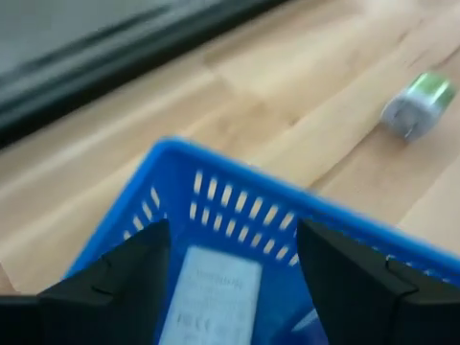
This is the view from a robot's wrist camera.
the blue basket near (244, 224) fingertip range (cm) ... 3.7
